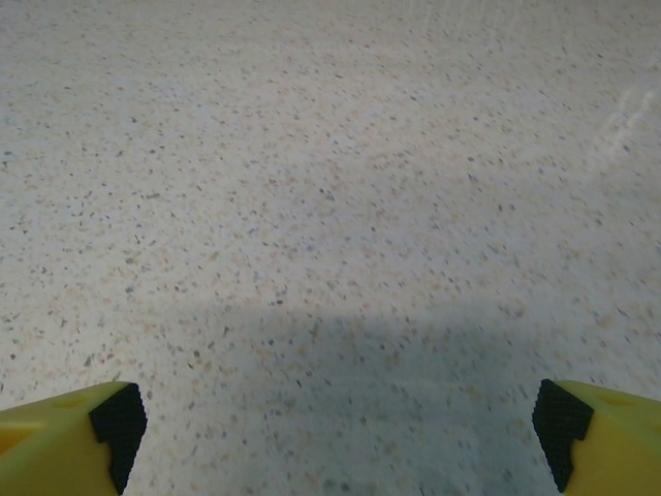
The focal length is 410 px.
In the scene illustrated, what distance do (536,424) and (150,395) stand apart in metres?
0.15

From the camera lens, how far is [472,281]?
0.20 metres

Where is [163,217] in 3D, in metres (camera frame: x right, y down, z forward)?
(-0.093, -0.019, 0.222)

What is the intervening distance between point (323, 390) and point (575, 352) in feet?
0.36

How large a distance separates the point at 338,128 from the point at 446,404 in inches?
6.99

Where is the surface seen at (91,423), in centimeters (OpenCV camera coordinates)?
(-4.5, 3.2, 7.5)

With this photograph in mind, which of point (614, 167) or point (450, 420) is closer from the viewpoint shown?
point (450, 420)

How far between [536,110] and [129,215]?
26.5cm

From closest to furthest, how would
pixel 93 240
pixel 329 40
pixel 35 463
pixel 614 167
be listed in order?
pixel 35 463 → pixel 93 240 → pixel 614 167 → pixel 329 40

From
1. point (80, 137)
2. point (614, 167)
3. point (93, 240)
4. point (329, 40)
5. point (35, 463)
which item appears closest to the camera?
point (35, 463)

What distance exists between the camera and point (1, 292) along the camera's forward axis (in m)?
0.20

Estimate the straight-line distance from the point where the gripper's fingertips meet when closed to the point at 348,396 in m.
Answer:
0.08

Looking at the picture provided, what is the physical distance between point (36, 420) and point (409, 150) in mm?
225

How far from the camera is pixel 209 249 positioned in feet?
0.69

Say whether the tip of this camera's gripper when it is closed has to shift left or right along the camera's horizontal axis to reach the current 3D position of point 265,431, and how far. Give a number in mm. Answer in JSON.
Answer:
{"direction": "left", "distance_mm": 28}

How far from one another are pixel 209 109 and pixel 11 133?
0.423 ft

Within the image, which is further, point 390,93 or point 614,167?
point 390,93

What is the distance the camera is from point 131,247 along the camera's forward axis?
0.691 feet

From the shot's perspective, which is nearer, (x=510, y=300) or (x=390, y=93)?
(x=510, y=300)

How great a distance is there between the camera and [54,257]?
20.8 cm

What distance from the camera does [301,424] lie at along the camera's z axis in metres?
0.16

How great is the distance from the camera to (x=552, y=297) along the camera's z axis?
191mm

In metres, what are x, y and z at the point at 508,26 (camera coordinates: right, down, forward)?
(0.147, -0.187, 0.332)

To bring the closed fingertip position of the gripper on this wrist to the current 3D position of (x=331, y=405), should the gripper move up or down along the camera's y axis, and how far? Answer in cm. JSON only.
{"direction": "down", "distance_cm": 2.8}

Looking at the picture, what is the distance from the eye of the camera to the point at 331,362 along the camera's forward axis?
0.574 feet

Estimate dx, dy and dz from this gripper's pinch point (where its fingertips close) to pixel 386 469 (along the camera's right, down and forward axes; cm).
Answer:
(1.9, 4.7, 5.8)

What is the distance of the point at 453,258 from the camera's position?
0.668 ft
